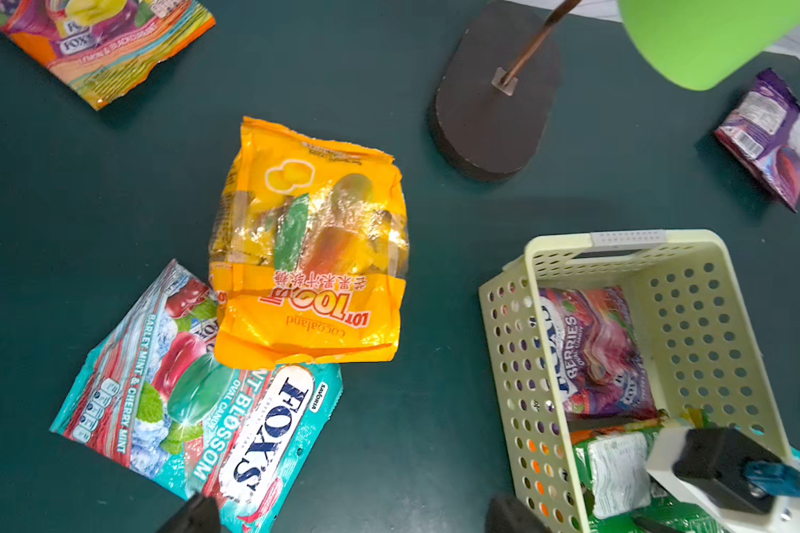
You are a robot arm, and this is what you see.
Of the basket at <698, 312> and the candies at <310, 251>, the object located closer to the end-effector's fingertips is the candies.
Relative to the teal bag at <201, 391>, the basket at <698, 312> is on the right in the image.
